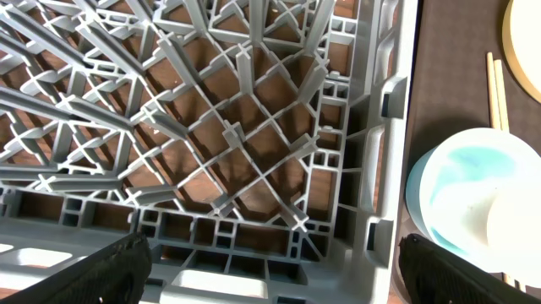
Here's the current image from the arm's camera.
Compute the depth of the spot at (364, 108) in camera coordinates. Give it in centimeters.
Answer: About 23.5 centimeters.
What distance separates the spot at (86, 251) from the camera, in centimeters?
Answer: About 19.8 centimeters.
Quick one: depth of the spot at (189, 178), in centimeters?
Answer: About 25.2 centimeters.
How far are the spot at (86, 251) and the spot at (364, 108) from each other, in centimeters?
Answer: About 24.4 centimeters.
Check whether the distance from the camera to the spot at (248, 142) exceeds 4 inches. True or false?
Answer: True.
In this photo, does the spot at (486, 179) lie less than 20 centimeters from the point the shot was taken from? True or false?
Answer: False.
